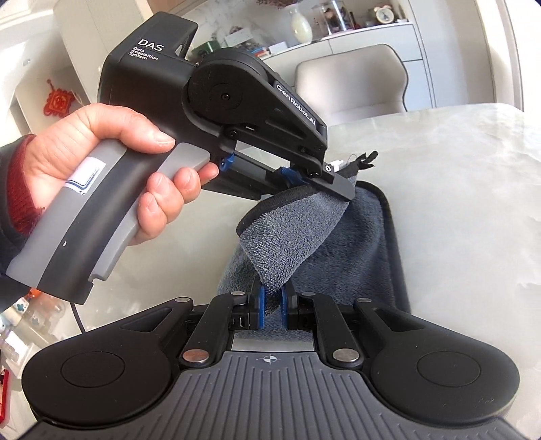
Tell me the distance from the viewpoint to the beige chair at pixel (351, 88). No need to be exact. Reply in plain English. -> In camera coordinates, the beige chair at pixel (351, 88) has a depth of 0.88m.
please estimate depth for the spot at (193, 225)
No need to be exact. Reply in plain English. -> The spot at (193, 225) has a depth from the camera of 0.34m.
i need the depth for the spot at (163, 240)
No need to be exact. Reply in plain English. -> The distance between the lens and the spot at (163, 240) is 0.35m.
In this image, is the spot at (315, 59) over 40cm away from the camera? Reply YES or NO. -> YES
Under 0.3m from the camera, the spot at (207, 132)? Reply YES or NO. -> YES
